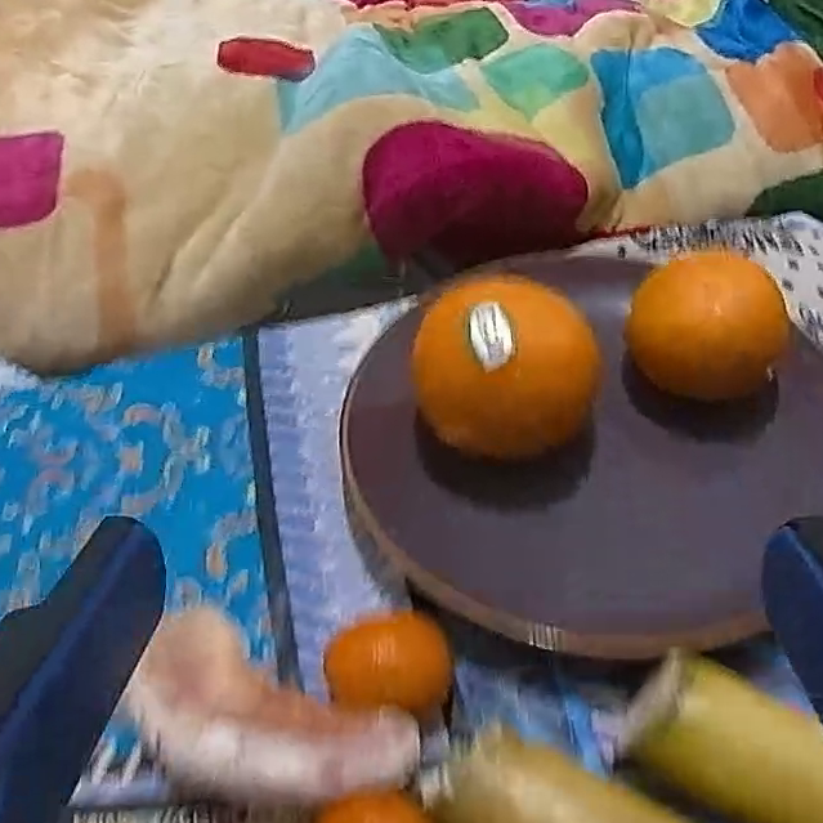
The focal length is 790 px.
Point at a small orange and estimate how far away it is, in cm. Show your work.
Location: (709, 322)
Edge pixels: (641, 283), (773, 366)
Size in pixels = √((773 − 641)² + (366 − 283)²) = 156 px
Physical size ≈ 6.0 cm
Depth = focal length × physical size / size in pixels = 790 × 6.0 / 156 = 30.4 cm
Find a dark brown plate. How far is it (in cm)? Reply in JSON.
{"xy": [624, 544], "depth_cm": 25.6}
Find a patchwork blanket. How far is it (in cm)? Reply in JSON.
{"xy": [79, 153], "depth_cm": 51.1}
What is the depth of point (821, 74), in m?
0.639
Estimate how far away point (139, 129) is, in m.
0.528
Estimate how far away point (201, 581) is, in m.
0.250
